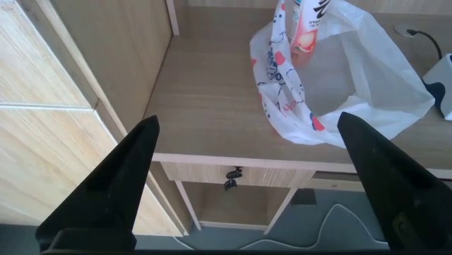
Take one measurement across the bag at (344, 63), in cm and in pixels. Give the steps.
Real size ~ 26.2 cm
Edges: (267, 117), (386, 34)
Size in the image = sqrt((386 - 267)**2 + (117 - 34)**2) = 145 px
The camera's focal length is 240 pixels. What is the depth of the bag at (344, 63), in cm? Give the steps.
Distance = focal length * real size / size in the image = 240 * 26.2 / 145 = 43.4 cm
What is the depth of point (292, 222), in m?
0.984
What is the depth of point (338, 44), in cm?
49.9
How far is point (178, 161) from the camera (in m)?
0.387
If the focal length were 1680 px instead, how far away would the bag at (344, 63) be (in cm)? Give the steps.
Distance = focal length * real size / size in the image = 1680 * 26.2 / 145 = 303.6 cm
